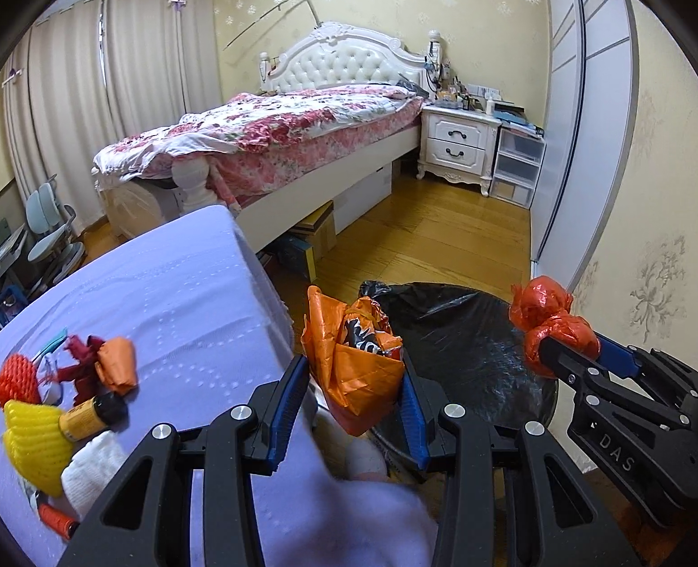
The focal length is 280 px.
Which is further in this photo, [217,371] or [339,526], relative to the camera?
[217,371]

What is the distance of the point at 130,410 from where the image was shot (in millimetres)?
131

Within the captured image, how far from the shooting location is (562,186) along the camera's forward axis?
2.783 ft

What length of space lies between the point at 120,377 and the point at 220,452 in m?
0.156

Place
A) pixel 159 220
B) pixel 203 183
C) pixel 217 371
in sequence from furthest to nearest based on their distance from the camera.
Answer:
pixel 159 220 > pixel 203 183 > pixel 217 371

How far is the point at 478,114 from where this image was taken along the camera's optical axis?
4.632 feet

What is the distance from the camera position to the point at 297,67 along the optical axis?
2008 mm

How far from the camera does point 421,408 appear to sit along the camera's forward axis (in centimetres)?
7.8

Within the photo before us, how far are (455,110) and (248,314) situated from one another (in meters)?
1.862

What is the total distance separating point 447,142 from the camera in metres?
1.562

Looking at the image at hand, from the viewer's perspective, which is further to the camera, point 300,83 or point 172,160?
point 300,83

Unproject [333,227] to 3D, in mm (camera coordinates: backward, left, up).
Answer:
(-1183, 66, 242)

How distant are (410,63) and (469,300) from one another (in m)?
2.119

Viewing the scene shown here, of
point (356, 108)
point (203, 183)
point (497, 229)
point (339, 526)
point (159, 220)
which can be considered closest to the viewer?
point (339, 526)

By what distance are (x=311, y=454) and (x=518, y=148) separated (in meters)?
1.945

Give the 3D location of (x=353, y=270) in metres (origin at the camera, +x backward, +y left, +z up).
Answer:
(-1.129, -0.020, 0.053)

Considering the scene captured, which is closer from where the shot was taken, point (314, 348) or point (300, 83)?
point (314, 348)

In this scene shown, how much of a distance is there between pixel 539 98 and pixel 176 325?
231.3cm

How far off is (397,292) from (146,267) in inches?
12.59

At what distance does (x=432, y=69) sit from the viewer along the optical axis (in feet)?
4.987

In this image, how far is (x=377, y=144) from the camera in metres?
1.251

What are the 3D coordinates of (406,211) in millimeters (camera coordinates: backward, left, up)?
(-1494, -320, 407)

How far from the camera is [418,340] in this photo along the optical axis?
0.382m
